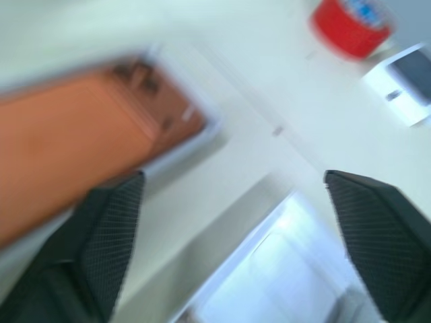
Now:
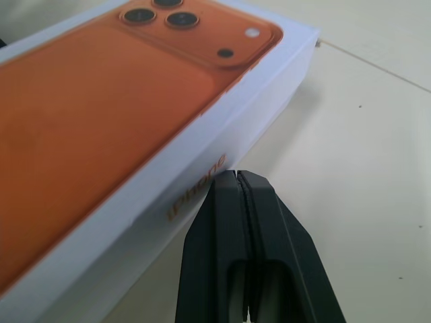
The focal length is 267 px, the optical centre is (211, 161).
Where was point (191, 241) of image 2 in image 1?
on the gripper
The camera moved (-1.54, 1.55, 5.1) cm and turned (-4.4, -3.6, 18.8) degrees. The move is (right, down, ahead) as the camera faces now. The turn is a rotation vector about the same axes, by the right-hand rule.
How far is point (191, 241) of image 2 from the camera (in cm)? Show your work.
In image 1: it moves with the camera, so can't triangulate
Depth ≈ 6.4 cm
